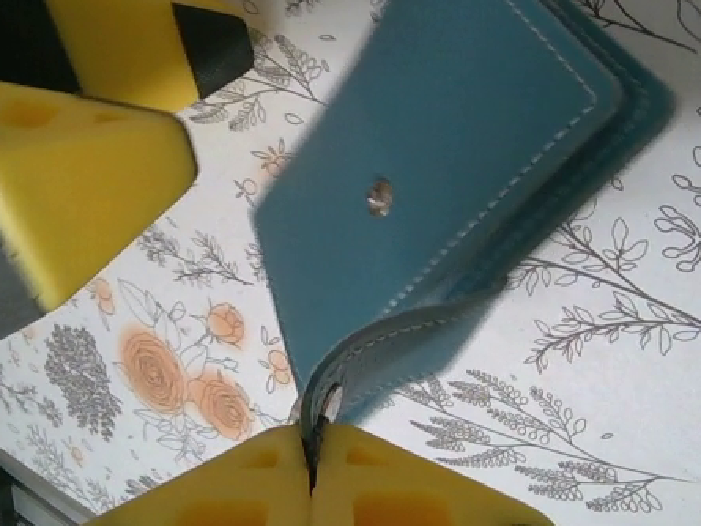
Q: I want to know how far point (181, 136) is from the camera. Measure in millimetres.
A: ~115 millimetres
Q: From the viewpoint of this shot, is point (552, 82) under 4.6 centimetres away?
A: No
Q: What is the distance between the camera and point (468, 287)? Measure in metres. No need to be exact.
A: ~0.13 metres
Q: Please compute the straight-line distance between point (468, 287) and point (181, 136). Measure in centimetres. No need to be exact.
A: ~7 centimetres
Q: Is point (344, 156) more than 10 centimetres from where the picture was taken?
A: Yes
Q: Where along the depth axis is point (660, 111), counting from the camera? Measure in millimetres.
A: ~138 millimetres
